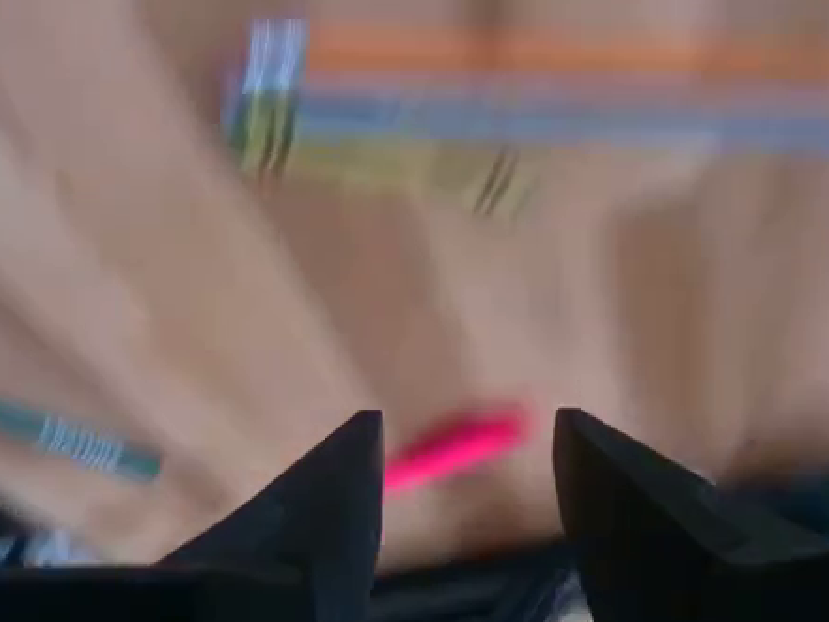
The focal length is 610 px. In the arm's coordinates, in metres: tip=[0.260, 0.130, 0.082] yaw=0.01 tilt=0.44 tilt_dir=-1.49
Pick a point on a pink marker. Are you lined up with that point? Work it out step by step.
Pink marker: at (453, 450)
Spot straight below the gripper: (438, 165)
Offset right in the image ≈ 0.012 m
Offset up in the image ≈ -0.147 m
Image right, in the arm's axes = (cos(yaw), sin(yaw)) = (cos(0.01), sin(0.01)) = (1.000, 0.010)
Image up, in the arm's axes = (-sin(yaw), cos(yaw)) = (-0.010, 1.000)
Move = offset right × image right + offset up × image up = 0.012 × (1.000, 0.010) + (-0.147) × (-0.010, 1.000) = (0.013, -0.147) m
New position = tip + move = (0.260, 0.130) + (0.013, -0.147) = (0.273, -0.017) m
Length of the move = √(0.013² + (-0.147)²) = 0.148 m
Lined up (within 0.02 m)? 0.148 ≥ 0.02, so no
